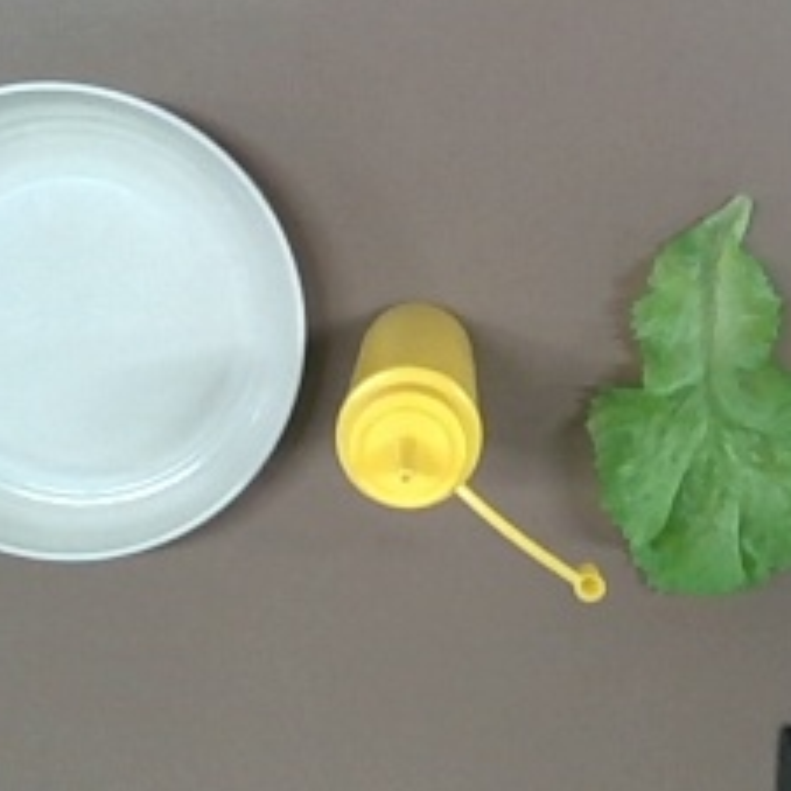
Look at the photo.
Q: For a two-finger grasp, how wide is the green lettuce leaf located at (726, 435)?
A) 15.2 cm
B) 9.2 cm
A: B
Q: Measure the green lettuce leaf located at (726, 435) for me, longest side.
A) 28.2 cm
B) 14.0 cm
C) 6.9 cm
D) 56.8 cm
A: B
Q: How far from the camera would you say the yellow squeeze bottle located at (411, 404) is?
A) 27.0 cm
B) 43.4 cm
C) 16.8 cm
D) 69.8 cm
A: B
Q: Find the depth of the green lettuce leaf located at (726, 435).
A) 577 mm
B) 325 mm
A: A
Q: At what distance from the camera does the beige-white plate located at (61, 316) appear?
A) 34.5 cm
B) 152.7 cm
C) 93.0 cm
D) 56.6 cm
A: D
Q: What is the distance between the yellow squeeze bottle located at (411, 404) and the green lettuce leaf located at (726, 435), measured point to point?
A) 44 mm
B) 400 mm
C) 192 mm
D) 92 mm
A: C
